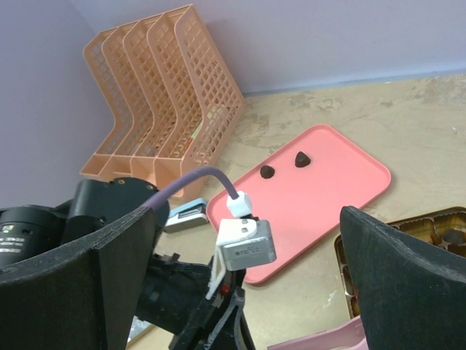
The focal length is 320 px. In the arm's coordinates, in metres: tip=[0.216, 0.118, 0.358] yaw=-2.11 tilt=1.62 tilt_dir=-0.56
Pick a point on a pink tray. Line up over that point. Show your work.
Pink tray: pixel (301, 198)
Spot straight below the gripper: below the picture
Offset right in the picture ~ -0.050 m
Offset up in the picture ~ 0.270 m
Picture right, in the arm's axes = (cos(yaw), sin(yaw)) = (cos(-2.11), sin(-2.11)) = (-0.513, -0.858)
Picture up, in the arm's axes = (-sin(yaw), cos(yaw)) = (0.858, -0.513)
Move = offset right * picture right + offset up * picture up = -0.050 * (-0.513, -0.858) + 0.270 * (0.858, -0.513) = (0.257, -0.096) m
Target = tip + move = (0.216, 0.118) + (0.257, -0.096) = (0.473, 0.022) m
Length of the move = sqrt(0.257**2 + (-0.096)**2) = 0.274 m
Lined up before the move (within 0.02 m)? 0.274 >= 0.02, so no
